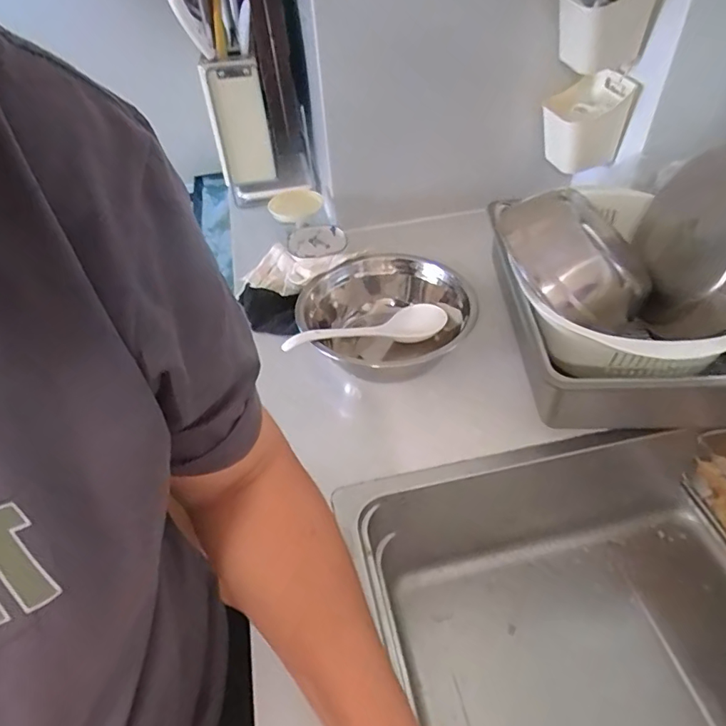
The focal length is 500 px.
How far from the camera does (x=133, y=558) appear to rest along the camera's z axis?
231 mm

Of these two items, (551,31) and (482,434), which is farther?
(551,31)

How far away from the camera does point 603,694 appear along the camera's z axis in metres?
0.526

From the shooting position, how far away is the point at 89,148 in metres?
0.176

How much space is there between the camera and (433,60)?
719 millimetres

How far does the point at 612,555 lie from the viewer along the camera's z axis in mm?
620

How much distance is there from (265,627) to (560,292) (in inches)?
15.66

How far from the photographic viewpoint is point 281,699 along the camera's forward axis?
368 millimetres

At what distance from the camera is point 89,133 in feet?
0.579

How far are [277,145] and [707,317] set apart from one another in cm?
66.3

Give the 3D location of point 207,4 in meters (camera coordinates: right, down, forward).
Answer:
(-0.231, -0.533, 0.746)

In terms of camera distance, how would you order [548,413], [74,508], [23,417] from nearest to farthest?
1. [23,417]
2. [74,508]
3. [548,413]

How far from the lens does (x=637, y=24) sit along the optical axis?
538mm

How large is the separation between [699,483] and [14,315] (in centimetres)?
62.2

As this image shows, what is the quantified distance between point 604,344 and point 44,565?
439mm

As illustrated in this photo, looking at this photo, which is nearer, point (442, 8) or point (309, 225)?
point (442, 8)

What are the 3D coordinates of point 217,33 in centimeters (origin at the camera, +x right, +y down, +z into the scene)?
(-22.0, -49.9, 76.0)

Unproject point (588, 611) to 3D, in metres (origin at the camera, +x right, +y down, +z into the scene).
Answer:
(0.256, 0.283, 0.571)

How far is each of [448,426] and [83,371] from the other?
1.373 ft

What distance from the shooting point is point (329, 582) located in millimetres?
329

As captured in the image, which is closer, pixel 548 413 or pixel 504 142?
pixel 548 413

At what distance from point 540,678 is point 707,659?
178mm

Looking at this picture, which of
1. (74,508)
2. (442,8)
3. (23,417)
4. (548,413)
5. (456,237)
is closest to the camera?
(23,417)
